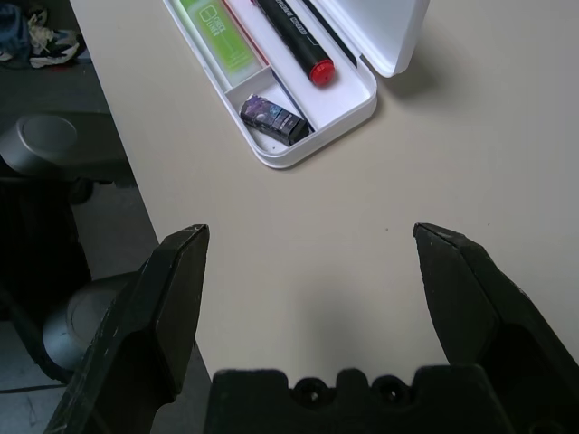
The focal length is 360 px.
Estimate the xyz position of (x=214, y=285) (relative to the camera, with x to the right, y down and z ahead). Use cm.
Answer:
(-4.2, 4.1, 21.3)

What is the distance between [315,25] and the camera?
24.3 cm

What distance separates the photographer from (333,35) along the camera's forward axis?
0.235 metres

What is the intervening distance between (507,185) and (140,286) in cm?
19.3

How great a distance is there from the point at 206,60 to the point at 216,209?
0.118 m

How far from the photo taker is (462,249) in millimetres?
94

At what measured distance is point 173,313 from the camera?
0.285ft

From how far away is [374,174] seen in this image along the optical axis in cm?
21.2

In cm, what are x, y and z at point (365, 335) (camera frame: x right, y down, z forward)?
(4.3, 6.3, 18.8)

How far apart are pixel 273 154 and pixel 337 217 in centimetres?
5.5

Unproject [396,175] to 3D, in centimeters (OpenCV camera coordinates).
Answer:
(6.6, -2.4, 20.9)

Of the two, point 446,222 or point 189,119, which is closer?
point 446,222

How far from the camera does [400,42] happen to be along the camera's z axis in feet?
0.622

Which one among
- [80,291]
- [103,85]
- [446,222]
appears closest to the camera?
[446,222]

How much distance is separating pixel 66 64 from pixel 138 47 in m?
1.343

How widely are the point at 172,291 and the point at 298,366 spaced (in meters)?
0.125

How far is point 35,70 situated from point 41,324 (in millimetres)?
1406

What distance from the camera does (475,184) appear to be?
19.7 centimetres

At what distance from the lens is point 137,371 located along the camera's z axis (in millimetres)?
76

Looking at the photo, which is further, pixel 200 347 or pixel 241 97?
pixel 241 97

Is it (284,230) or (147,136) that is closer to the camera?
(284,230)

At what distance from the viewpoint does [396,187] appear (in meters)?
0.207

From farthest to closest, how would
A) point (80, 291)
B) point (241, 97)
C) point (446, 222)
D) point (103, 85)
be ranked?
1. point (80, 291)
2. point (103, 85)
3. point (241, 97)
4. point (446, 222)
